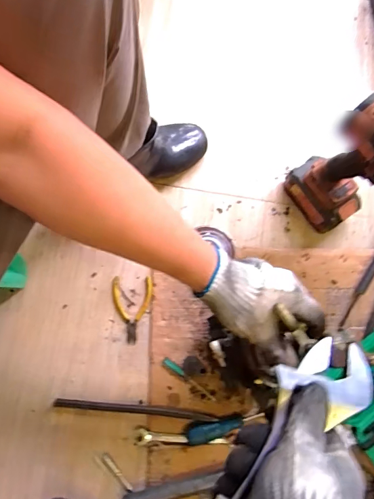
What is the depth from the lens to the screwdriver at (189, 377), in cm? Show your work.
Edge pixels: (165, 357), (214, 399)
Actual size across the view ≈ 10.8 cm
Apparent size = √((214 - 165)² + (399 - 357)²) = 65 px
Focal length ≈ 380 px
Distance = focal length · actual size / apparent size = 380 · 10.8 / 65 = 63.1 cm
